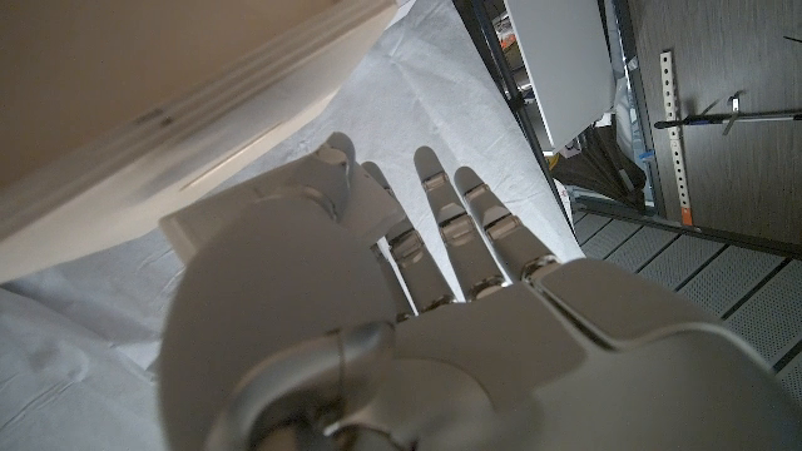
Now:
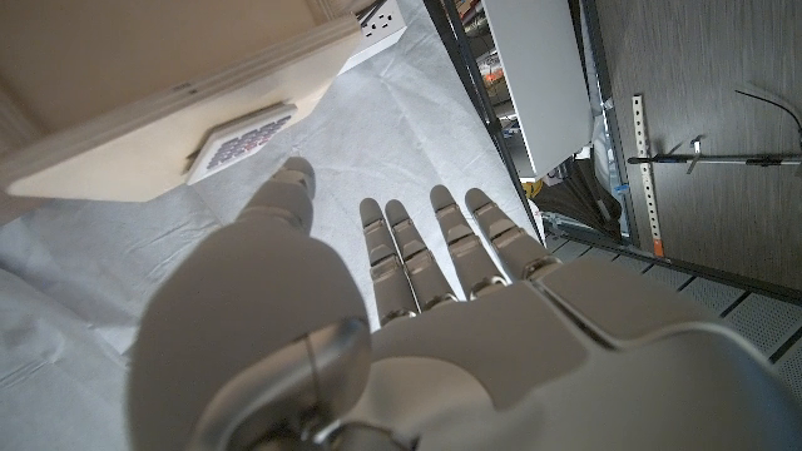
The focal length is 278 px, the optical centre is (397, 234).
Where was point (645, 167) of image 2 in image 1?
[674, 131]
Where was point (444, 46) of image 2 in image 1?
[458, 15]
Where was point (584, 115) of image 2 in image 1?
[605, 79]
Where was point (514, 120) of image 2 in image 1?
[528, 90]
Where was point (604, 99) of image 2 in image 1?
[628, 59]
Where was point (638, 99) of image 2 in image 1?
[667, 56]
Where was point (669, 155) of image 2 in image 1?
[702, 116]
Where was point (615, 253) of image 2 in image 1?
[639, 225]
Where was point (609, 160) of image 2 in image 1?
[633, 126]
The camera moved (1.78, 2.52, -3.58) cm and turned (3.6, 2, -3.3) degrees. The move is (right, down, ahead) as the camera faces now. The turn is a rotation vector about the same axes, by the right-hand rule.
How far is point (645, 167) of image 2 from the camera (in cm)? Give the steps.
In image 1: (674, 131)
Lens distortion: small, but non-square pixels can throw off triangulation
Depth by eye ≈ 147.6 cm
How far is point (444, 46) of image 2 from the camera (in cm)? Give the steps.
In image 1: (458, 15)
Lens distortion: small, but non-square pixels can throw off triangulation
Depth by eye ≈ 55.1 cm
